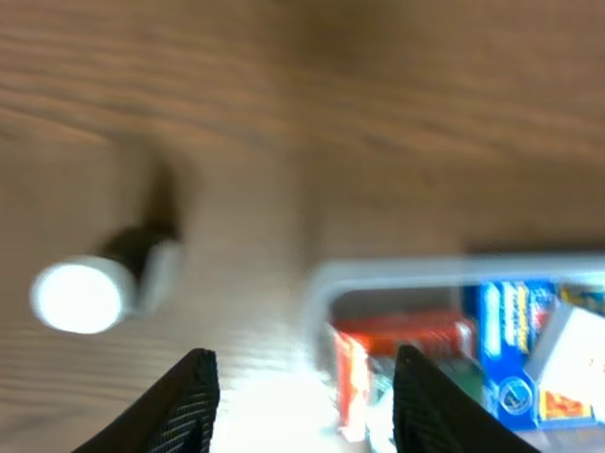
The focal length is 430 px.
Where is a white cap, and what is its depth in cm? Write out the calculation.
Pixel: (84, 287)
Edge pixels: (82, 256), (82, 333)
Size in pixels = 333 - 256 = 77 px
Actual size ~ 3.2 cm
Depth = focal length * actual size / size in pixels = 430 * 3.2 / 77 = 17.9 cm
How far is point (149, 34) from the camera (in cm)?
27.9
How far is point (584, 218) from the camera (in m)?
0.296
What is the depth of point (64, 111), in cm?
28.0
